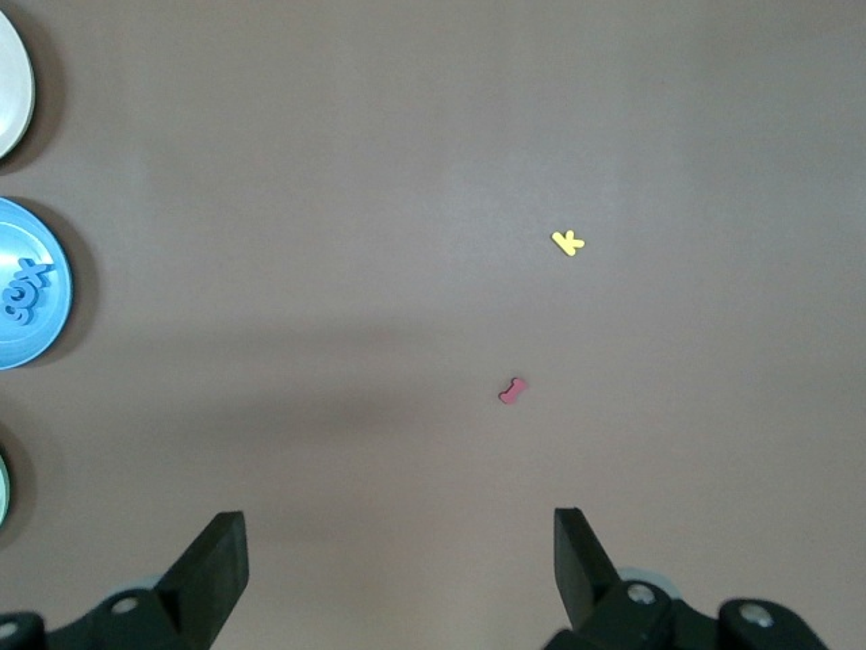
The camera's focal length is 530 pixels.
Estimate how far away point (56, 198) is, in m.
0.588
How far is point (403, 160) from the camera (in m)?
0.586
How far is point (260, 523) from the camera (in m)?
0.639
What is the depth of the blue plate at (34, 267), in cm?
59.5
